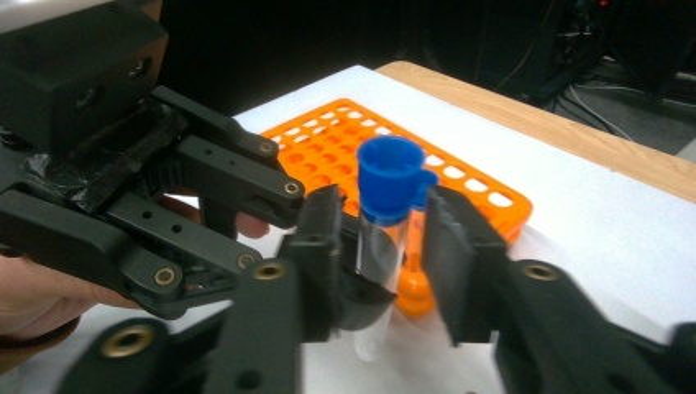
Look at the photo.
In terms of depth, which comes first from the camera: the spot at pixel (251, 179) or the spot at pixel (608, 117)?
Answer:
The spot at pixel (251, 179).
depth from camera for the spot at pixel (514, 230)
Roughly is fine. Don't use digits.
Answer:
Twenty-five centimetres.
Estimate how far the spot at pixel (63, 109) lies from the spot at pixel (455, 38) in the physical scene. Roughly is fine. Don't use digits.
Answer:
One hundred sixty centimetres.
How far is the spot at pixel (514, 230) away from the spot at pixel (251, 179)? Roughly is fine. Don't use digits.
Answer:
Twenty-one centimetres.
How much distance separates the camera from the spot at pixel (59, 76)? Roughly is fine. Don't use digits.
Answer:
Seven centimetres.
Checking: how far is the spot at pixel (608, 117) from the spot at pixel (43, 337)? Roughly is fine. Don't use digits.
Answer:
One hundred eighty-five centimetres.
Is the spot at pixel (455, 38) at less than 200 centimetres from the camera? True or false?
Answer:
True.
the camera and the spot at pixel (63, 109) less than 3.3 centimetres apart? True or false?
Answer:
False.
